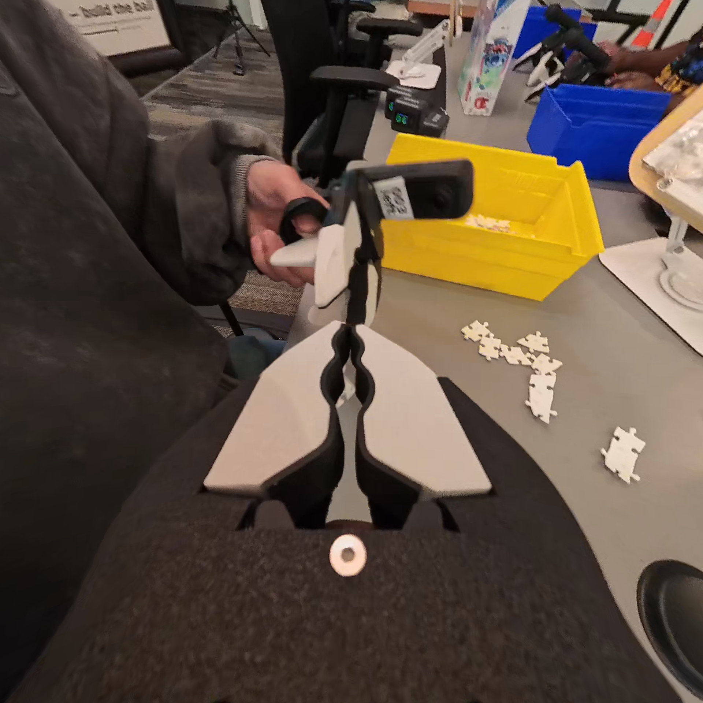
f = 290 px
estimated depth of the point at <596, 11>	2452 millimeters
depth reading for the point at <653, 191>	377 millimeters
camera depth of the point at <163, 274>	323 millimeters
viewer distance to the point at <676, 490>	298 millimeters
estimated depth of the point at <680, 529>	279 millimeters
